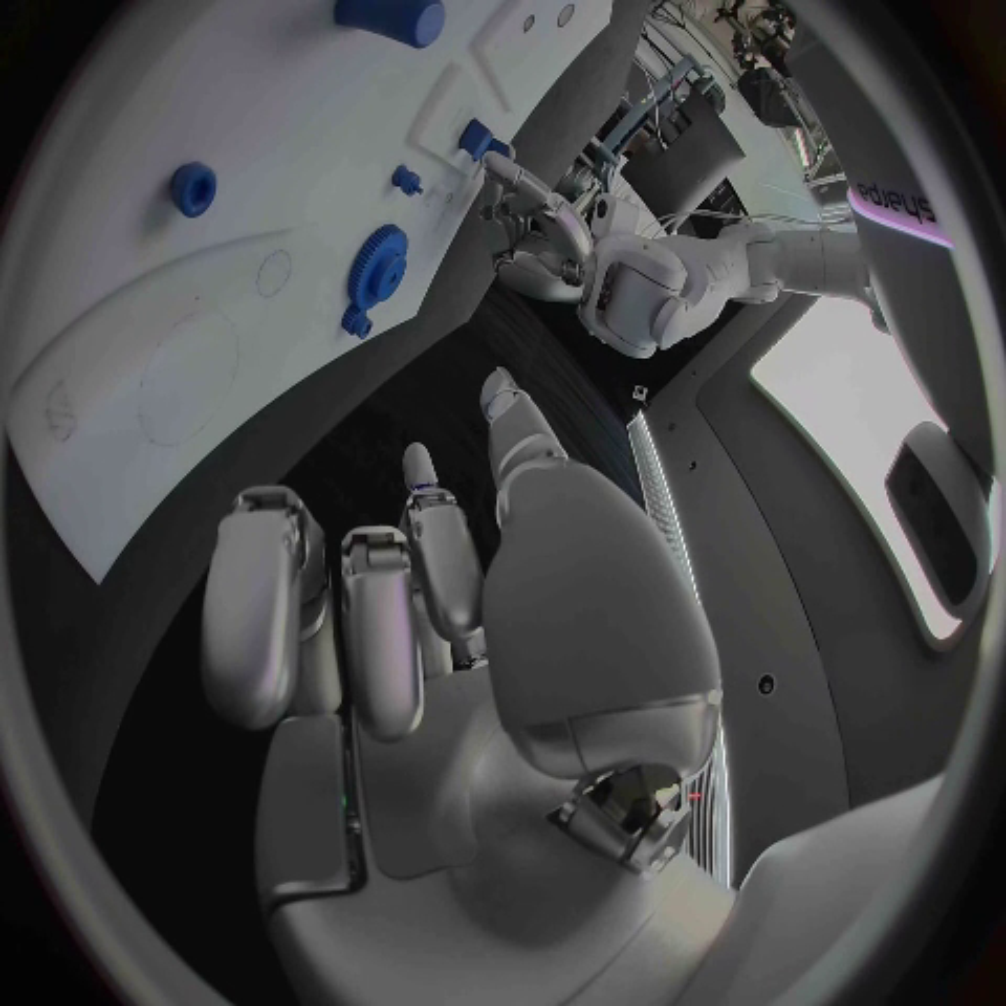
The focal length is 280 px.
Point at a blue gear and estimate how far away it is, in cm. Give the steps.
Position in the image: (378, 271)
Endpoints: (348, 330), (398, 229)
Apparent size = sqrt((398 - 348)^2 + (330 - 229)^2) = 113 px
Actual size: about 7.6 cm
Depth = focal length * actual size / apparent size = 280 * 7.6 / 113 = 18.8 cm
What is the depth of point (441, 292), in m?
0.40
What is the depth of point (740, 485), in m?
1.59
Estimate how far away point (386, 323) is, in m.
0.29
